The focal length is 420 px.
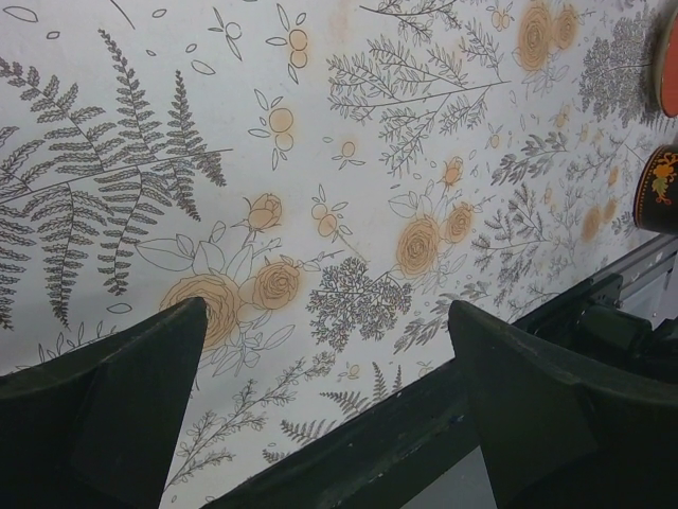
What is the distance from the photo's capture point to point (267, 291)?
215 millimetres

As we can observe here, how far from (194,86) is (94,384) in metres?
0.130

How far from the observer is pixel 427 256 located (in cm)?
28.3

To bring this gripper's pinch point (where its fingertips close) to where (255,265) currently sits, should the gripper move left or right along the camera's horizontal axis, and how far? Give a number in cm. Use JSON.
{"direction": "left", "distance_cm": 3.6}

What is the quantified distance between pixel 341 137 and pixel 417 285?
12.0 centimetres

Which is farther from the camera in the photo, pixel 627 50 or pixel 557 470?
pixel 627 50

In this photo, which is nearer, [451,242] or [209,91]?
[209,91]

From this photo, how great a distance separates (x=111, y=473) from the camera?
8.7cm

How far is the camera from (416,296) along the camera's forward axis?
0.947ft

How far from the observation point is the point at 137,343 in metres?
0.099

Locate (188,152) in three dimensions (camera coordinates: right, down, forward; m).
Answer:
(-0.060, -0.045, 0.174)

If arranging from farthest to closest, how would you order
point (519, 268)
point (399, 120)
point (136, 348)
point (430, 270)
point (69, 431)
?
point (519, 268) > point (430, 270) > point (399, 120) > point (136, 348) > point (69, 431)

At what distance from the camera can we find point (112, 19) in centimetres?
14.7

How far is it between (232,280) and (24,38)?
119 mm

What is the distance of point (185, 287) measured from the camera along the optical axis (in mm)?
189

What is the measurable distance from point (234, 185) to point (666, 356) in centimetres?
41.2

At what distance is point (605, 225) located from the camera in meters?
0.447

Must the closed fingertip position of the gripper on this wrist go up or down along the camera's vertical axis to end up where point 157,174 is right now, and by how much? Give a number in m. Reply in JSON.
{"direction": "up", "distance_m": 0.052}

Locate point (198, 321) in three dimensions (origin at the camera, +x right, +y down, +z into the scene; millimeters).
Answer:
(-45, 22, 142)

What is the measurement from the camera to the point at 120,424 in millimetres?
90

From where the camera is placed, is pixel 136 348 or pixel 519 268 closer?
pixel 136 348

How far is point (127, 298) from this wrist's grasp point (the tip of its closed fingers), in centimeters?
8.9

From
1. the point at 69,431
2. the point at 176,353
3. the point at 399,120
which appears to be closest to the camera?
the point at 69,431

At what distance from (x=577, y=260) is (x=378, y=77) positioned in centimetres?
32.6

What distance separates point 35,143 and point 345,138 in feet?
0.448

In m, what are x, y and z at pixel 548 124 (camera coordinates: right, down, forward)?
(0.173, -0.107, 0.328)

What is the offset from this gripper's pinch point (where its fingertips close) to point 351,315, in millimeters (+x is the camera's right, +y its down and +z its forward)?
(14, 17, 107)
